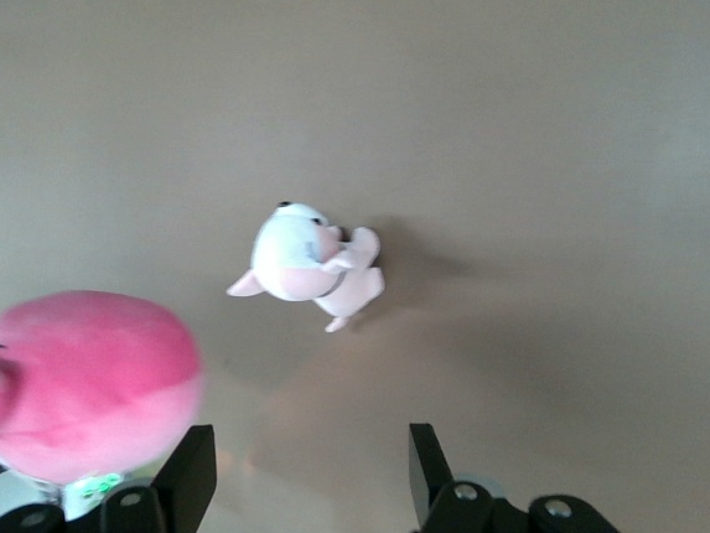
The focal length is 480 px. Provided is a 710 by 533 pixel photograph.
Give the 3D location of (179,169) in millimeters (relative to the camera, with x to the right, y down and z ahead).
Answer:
(-305, -168, 821)

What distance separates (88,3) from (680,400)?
1.124 m

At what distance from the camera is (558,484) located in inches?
22.65

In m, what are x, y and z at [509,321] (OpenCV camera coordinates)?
(0.185, 0.066, 0.578)

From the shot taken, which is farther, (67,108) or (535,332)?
(67,108)

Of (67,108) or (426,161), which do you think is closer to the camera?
(426,161)

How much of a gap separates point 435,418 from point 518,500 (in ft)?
0.457

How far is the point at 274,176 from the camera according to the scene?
723 millimetres

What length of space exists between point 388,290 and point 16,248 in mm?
1007

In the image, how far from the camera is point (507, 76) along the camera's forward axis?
1.776ft

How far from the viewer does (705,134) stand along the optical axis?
462 millimetres

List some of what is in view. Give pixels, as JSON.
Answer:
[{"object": "pink toy", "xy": [73, 384]}]

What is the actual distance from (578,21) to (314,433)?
0.647m

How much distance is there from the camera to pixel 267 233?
0.536 metres

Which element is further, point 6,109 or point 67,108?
point 6,109

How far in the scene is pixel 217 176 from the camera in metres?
0.781

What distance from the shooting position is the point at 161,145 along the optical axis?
2.746ft

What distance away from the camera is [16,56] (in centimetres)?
103.2
